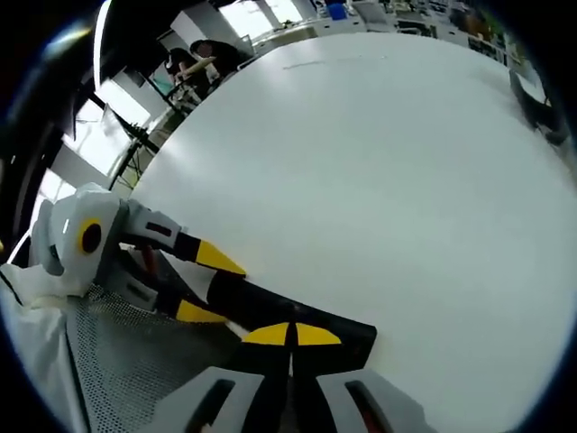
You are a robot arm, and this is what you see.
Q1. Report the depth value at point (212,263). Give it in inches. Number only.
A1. 6.1

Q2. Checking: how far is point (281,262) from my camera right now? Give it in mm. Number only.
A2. 167

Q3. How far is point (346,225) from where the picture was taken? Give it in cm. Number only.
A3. 15.5

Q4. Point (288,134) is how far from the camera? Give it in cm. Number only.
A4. 24.2

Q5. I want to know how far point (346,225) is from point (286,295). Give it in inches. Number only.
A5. 3.1

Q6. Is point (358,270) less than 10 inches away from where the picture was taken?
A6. yep

